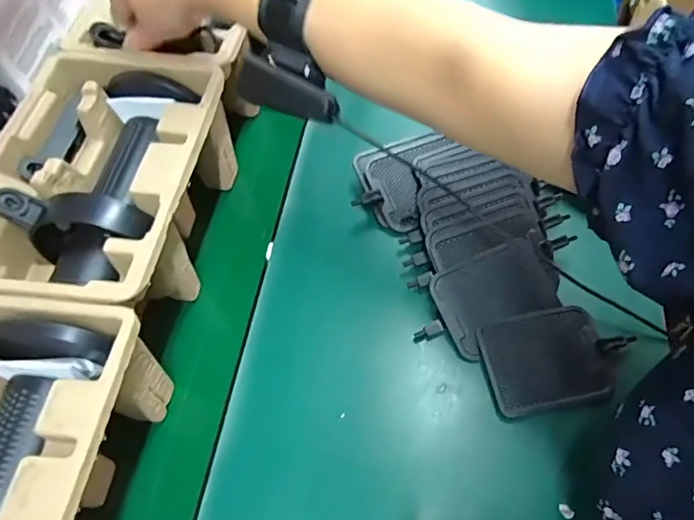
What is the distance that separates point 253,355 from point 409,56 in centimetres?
28.6

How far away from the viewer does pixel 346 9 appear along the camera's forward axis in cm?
32.1

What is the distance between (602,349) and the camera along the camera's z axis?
37.3 centimetres

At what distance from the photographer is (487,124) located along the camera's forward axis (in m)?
0.305

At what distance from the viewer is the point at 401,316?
48.0 centimetres

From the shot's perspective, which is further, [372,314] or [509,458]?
[372,314]

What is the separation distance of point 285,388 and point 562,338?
250 millimetres

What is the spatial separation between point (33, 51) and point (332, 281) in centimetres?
30.8

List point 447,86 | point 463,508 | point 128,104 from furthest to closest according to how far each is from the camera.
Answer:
1. point 128,104
2. point 463,508
3. point 447,86

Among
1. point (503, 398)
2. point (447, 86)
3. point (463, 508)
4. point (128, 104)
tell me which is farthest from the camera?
point (128, 104)

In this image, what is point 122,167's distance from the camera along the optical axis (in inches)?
17.48

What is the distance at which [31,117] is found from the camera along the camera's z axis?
430mm

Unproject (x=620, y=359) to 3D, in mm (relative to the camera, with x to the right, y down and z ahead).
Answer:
(219, 80, 367)

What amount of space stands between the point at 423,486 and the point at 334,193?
0.285 meters

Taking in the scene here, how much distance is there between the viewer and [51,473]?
10.57 inches

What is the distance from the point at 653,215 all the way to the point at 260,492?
0.351 meters

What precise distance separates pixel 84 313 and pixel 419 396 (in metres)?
0.285

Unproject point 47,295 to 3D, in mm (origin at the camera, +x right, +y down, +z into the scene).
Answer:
(-185, 24, 329)

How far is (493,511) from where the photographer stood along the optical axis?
391 mm

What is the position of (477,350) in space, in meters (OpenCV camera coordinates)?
(0.106, 0.074, 0.385)

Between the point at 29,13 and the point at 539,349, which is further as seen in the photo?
the point at 29,13

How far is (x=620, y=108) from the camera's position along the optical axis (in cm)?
22.5

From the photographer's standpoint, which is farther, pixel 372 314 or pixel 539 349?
pixel 372 314
